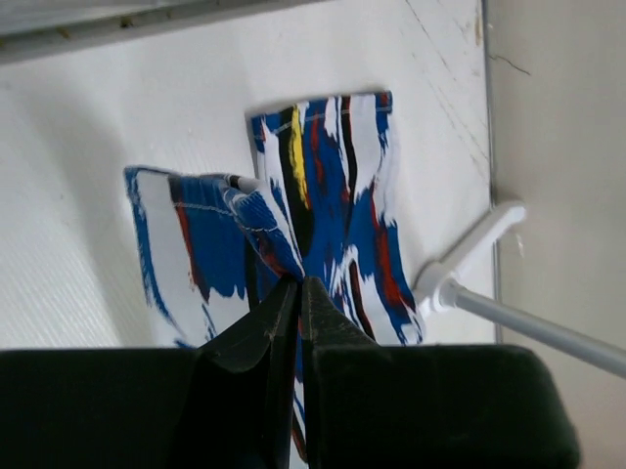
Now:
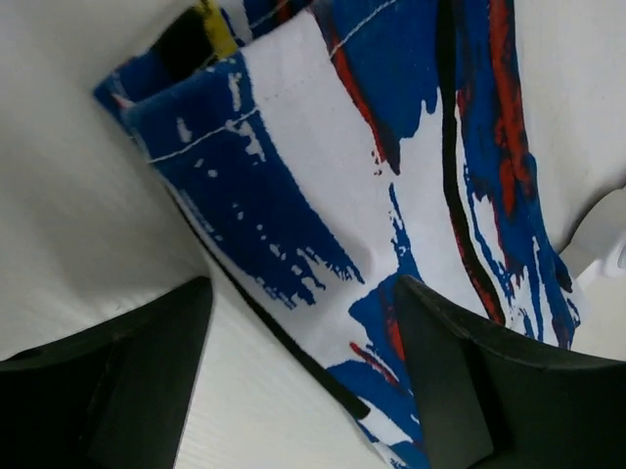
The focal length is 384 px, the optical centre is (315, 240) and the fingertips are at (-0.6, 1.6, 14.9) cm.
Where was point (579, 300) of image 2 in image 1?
[422, 326]
